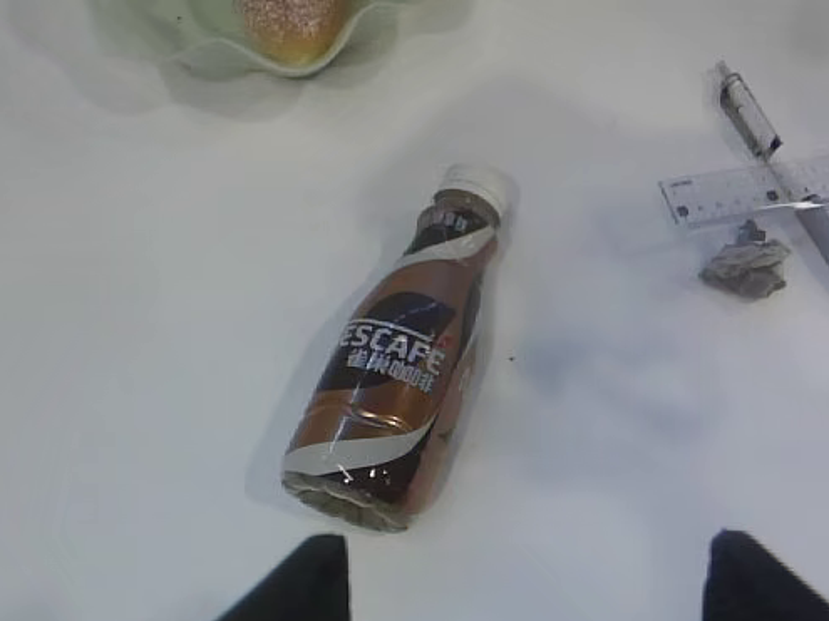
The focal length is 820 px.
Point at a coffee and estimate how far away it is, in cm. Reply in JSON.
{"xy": [392, 377], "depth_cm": 31.5}
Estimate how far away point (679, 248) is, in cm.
41.0
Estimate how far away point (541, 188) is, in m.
0.42
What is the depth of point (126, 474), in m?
0.35
